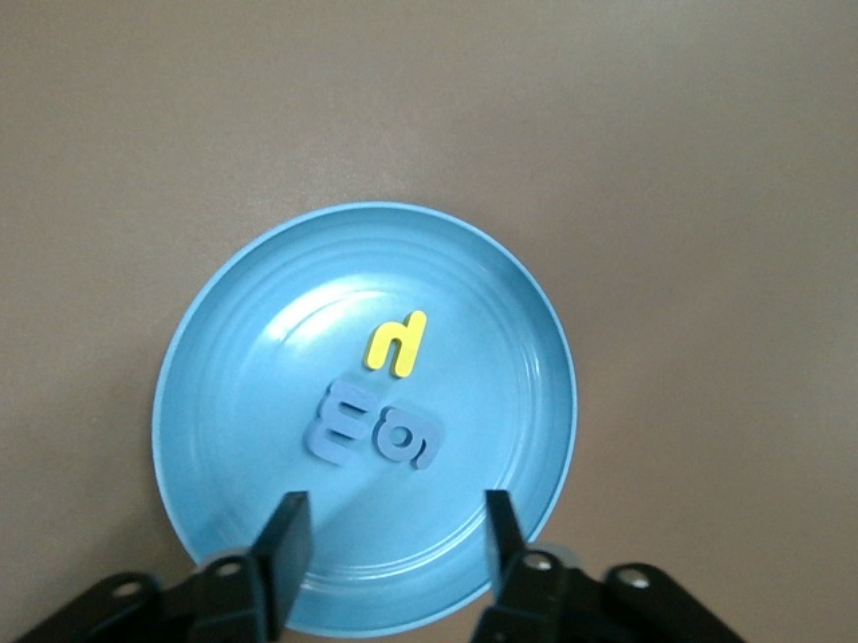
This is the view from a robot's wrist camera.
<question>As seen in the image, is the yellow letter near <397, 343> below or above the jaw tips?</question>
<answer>In the image, the yellow letter near <397, 343> is above the jaw tips.</answer>
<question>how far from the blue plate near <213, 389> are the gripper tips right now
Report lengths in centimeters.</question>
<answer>Close to 11.0 centimeters.</answer>
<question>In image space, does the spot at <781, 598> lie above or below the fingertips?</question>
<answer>In the frame, the spot at <781, 598> is below the fingertips.</answer>
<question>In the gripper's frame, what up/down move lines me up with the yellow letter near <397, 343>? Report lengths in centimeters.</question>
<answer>It's 3.9 centimeters up in the gripper's frame.</answer>
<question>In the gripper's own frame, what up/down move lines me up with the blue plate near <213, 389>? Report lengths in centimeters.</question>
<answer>Move the gripper 2.3 centimeters up.</answer>
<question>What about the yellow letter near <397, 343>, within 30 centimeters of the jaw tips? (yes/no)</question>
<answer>yes</answer>
